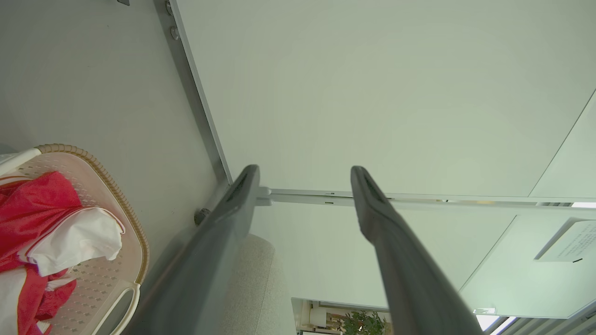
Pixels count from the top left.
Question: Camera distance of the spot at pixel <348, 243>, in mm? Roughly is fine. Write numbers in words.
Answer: one thousand ninety-one millimetres

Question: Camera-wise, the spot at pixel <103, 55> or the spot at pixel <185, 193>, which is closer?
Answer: the spot at pixel <103, 55>

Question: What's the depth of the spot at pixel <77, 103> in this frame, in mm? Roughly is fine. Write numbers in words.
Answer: four hundred twenty-two millimetres

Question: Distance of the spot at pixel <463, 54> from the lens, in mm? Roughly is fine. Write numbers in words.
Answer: five hundred fifty-five millimetres

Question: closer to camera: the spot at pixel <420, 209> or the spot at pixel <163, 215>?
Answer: the spot at pixel <163, 215>

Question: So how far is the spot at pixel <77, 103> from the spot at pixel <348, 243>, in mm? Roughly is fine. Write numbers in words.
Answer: one thousand seventy-six millimetres

